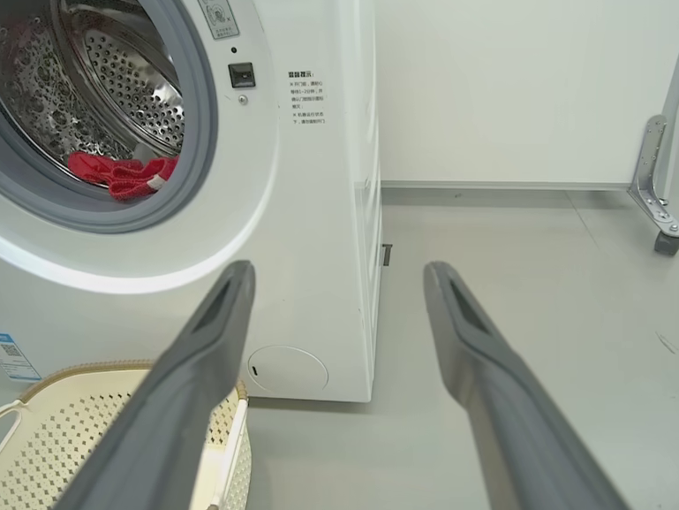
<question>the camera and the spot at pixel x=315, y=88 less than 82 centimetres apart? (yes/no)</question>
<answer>Yes.</answer>
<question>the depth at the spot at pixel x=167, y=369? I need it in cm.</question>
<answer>Estimated at 7.0 centimetres.</answer>
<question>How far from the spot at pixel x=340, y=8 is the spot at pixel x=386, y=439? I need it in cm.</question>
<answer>My estimate is 48.6 centimetres.</answer>
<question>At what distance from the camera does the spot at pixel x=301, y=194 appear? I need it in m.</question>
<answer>I'd estimate 0.397 metres.</answer>
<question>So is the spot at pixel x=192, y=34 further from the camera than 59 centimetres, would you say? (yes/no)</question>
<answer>No.</answer>
